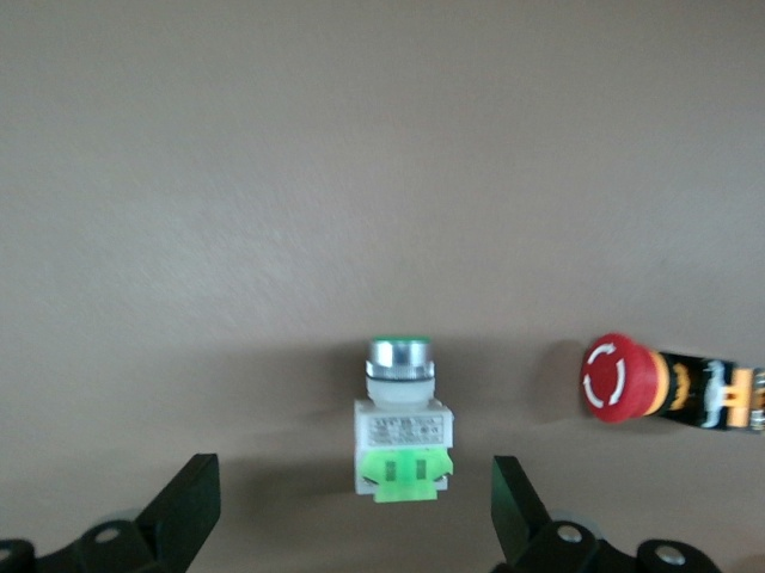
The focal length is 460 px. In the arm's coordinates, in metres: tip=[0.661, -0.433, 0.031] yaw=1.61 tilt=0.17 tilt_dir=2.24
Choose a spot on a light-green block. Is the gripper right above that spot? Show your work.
Light-green block: at (404, 427)
Where the gripper would land: (356, 462)
Error right in the picture ≈ 0.017 m
Error up in the picture ≈ 0.012 m
Picture right, in the arm's axes = (cos(yaw), sin(yaw)) = (cos(1.61), sin(1.61)) = (-0.039, 0.999)
Picture up, in the arm's axes = (-sin(yaw), cos(yaw)) = (-0.999, -0.039)
Move = error right * picture right + error up * picture up = 0.017 * (-0.039, 0.999) + 0.012 * (-0.999, -0.039) = (-0.013, 0.017) m
Goal = tip + move = (0.661, -0.433) + (-0.013, 0.017) = (0.648, -0.416) m
Length of the move = sqrt((-0.013)^2 + 0.017^2) = 0.021 m
Lined up (within 0.02 m)? 0.021 >= 0.02, so no
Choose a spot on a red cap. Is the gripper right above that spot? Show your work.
Red cap: at (652, 388)
Where the gripper would land: (356, 462)
Error right in the picture ≈ 0.120 m
Error up in the picture ≈ 0.021 m
Picture right, in the arm's axes = (cos(yaw), sin(yaw)) = (cos(1.61), sin(1.61)) = (-0.039, 0.999)
Picture up, in the arm's axes = (-sin(yaw), cos(yaw)) = (-0.999, -0.039)
Move = error right * picture right + error up * picture up = 0.120 * (-0.039, 0.999) + 0.021 * (-0.999, -0.039) = (-0.026, 0.119) m
Goal = tip + move = (0.661, -0.433) + (-0.026, 0.119) = (0.635, -0.314) m
Length of the move = sqrt((-0.026)^2 + 0.119^2) = 0.122 m
Lined up (within 0.02 m)? 0.122 >= 0.02, so no
